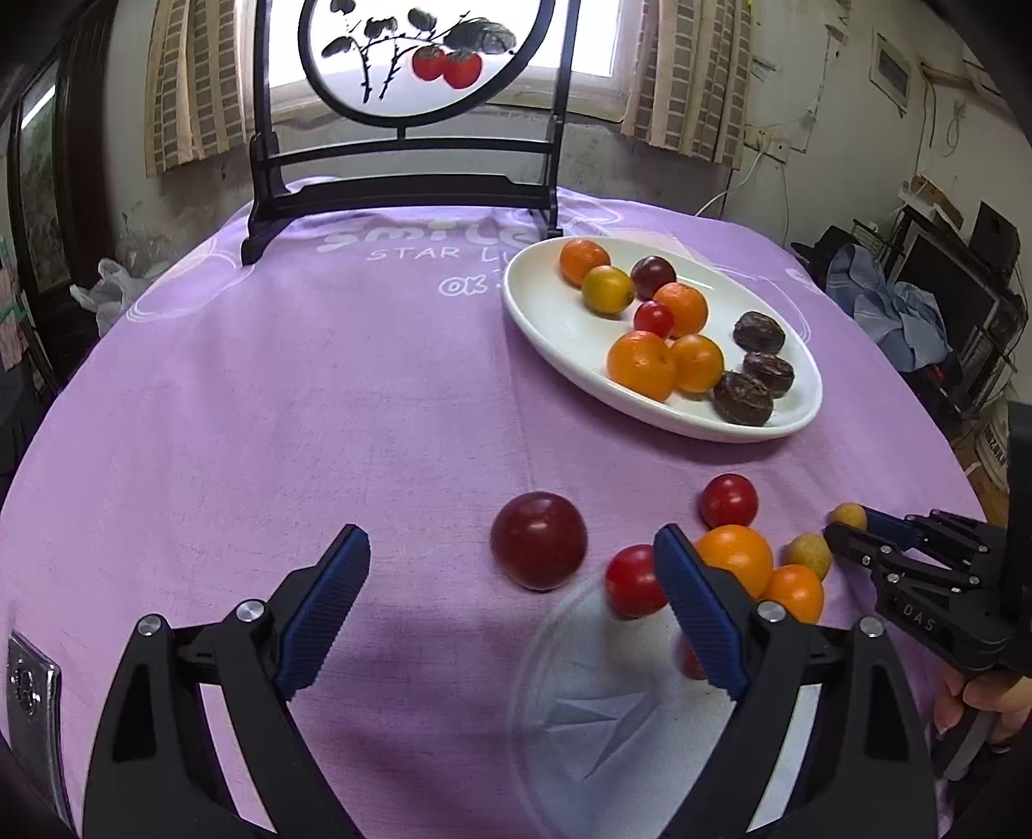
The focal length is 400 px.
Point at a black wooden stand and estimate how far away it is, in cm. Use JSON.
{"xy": [400, 188], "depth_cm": 38.6}
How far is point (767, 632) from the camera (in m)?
0.061
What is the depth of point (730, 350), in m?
0.288
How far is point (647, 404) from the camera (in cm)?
18.4
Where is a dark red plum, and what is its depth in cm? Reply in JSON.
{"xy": [539, 541], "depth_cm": 13.7}
